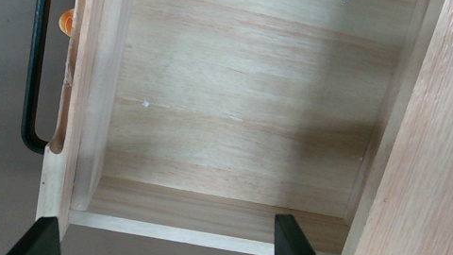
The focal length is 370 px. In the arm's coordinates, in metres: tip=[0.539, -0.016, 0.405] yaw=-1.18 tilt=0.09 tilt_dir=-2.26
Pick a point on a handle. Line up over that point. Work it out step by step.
Handle: at (34, 143)
Where the gripper would land: (169, 92)
Error right in the image ~ -0.112 m
Error up in the image ~ -0.027 m
Image right, in the arm's axes = (cos(yaw), sin(yaw)) = (cos(-1.18), sin(-1.18)) = (0.381, -0.925)
Image up, in the arm's axes = (-sin(yaw), cos(yaw)) = (0.925, 0.381)
Move = error right * image right + error up * image up = -0.112 * (0.381, -0.925) + (-0.027) * (0.925, 0.381) = (-0.068, 0.093) m
Goal = tip + move = (0.539, -0.016) + (-0.068, 0.093) = (0.471, 0.077) m
Distance to move = sqrt((-0.068)**2 + 0.093**2) = 0.115 m
Lined up before the move (within 0.02 m)? 0.115 >= 0.02, so no
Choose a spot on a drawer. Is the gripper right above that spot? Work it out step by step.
Drawer: at (257, 31)
Where the gripper would land: (169, 92)
Error right in the image ~ 0.084 m
Error up in the image ~ 0.056 m
Image right, in the arm's axes = (cos(yaw), sin(yaw)) = (cos(-1.18), sin(-1.18)) = (0.381, -0.925)
Image up, in the arm's axes = (-sin(yaw), cos(yaw)) = (0.925, 0.381)
Move = error right * image right + error up * image up = 0.084 * (0.381, -0.925) + 0.056 * (0.925, 0.381) = (0.084, -0.056) m
Goal = tip + move = (0.539, -0.016) + (0.084, -0.056) = (0.623, -0.072) m
Distance to move = sqrt(0.084**2 + (-0.056)**2) = 0.101 m
Lined up (within 0.02 m)? 0.101 >= 0.02, so no
